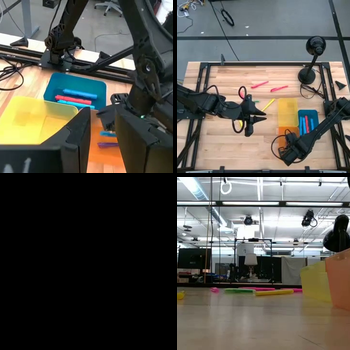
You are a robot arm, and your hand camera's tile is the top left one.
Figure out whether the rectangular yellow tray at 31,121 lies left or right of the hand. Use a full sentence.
To reach the rectangular yellow tray at 31,121, the hand has to go left.
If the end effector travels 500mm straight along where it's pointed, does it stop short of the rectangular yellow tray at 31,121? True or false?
false
